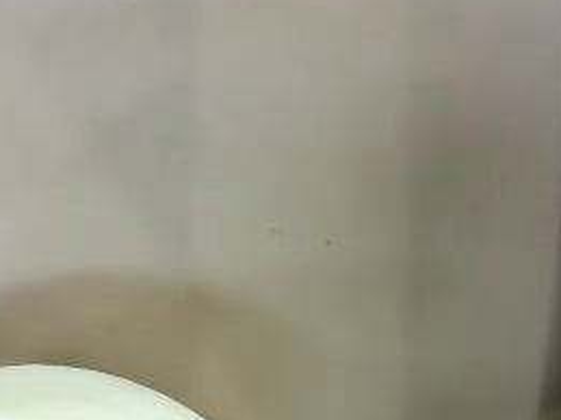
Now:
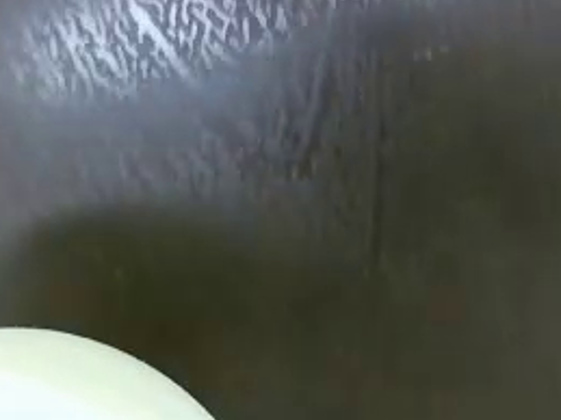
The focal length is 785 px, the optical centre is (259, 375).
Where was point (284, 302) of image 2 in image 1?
out of view
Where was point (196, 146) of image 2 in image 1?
out of view
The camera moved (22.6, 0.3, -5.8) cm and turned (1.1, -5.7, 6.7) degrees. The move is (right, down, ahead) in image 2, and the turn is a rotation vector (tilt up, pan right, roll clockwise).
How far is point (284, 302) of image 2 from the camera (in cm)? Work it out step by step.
In image 1: out of view, so can't triangulate
Depth ≈ 18.7 cm
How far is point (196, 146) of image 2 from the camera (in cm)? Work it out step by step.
In image 1: out of view, so can't triangulate
Depth ≈ 17.0 cm
